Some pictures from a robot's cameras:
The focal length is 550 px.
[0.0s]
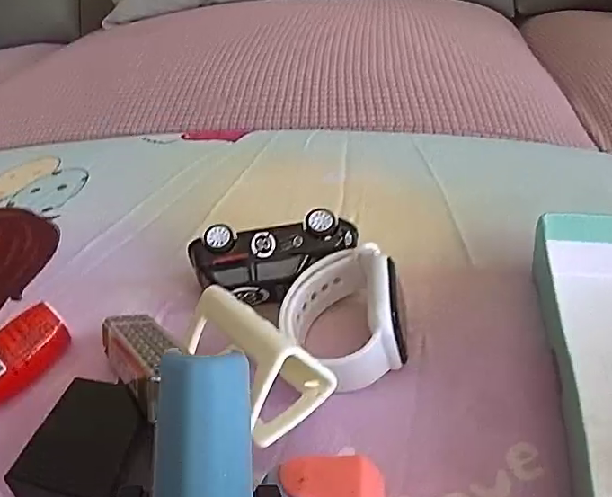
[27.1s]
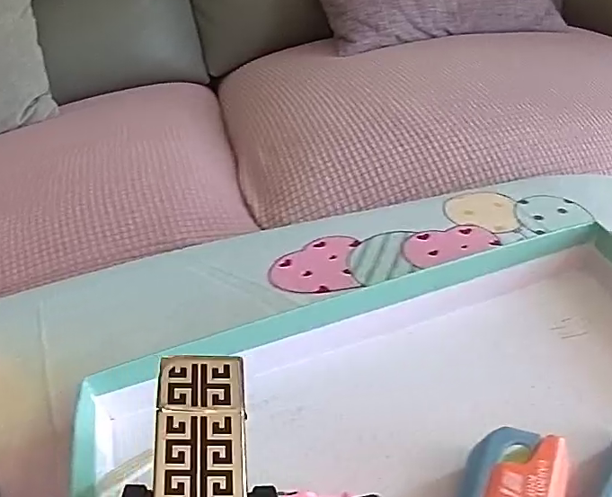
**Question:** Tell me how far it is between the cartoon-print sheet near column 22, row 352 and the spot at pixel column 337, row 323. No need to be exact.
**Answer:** about 0.20m

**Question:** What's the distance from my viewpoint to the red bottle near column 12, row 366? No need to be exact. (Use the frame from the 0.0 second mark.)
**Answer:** about 0.21m

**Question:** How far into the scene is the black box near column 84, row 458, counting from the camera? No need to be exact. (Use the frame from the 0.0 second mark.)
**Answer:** about 0.16m

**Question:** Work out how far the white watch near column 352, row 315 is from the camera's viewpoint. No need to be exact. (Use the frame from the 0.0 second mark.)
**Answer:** about 0.23m

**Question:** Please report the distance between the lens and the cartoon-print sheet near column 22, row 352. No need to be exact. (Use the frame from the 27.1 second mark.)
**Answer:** about 0.31m

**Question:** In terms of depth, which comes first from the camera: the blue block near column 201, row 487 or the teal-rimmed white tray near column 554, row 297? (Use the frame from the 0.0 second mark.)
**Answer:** the blue block

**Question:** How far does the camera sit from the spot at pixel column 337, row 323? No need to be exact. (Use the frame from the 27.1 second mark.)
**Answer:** about 0.27m

